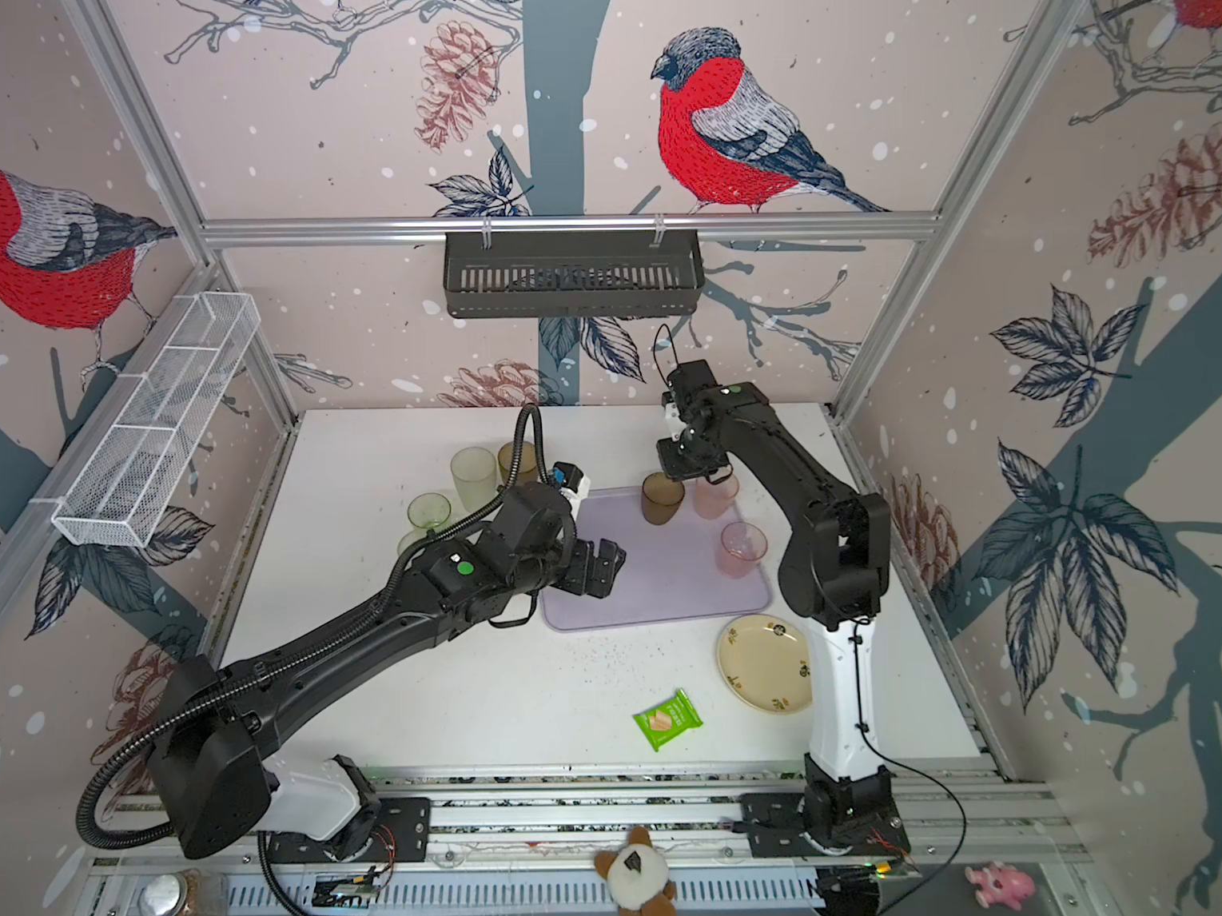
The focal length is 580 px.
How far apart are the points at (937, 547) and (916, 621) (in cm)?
13.5
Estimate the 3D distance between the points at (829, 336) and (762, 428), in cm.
56.8
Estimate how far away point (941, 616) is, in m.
0.977
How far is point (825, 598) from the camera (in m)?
0.595
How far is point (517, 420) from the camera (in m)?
0.587
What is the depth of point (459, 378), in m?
1.209
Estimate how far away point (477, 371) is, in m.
1.201
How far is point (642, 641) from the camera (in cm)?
90.9
